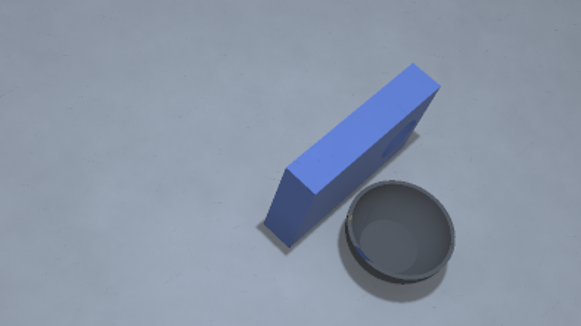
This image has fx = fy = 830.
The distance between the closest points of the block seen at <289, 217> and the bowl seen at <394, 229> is 1.3 cm.
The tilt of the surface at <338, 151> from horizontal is 0°.
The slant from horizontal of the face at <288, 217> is 90°.
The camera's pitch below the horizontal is 56°.
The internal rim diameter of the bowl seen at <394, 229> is 10.3 cm.
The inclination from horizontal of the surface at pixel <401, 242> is 0°.
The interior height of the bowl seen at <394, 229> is 4.1 cm.
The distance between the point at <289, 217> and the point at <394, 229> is 13.4 cm.
